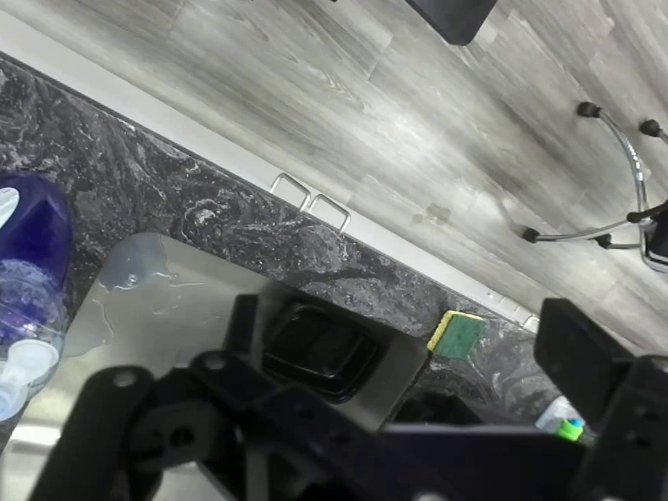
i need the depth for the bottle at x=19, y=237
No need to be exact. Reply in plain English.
From where the picture was taken, the bottle at x=19, y=237 is about 33 centimeters away.
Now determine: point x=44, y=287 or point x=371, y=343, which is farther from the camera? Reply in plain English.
Between point x=371, y=343 and point x=44, y=287, the one that lies farther from the camera is point x=371, y=343.
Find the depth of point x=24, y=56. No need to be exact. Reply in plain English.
Point x=24, y=56 lies at roughly 41 centimeters from the camera.
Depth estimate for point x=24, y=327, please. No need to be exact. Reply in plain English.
Point x=24, y=327 sits 27 centimeters from the camera.
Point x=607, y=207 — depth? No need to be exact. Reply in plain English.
Seen from the camera, point x=607, y=207 lies at a depth of 246 centimeters.
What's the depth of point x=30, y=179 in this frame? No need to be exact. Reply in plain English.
From where the picture was taken, point x=30, y=179 is about 41 centimeters away.
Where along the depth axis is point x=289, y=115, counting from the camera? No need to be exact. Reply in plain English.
Point x=289, y=115 sits 152 centimeters from the camera.
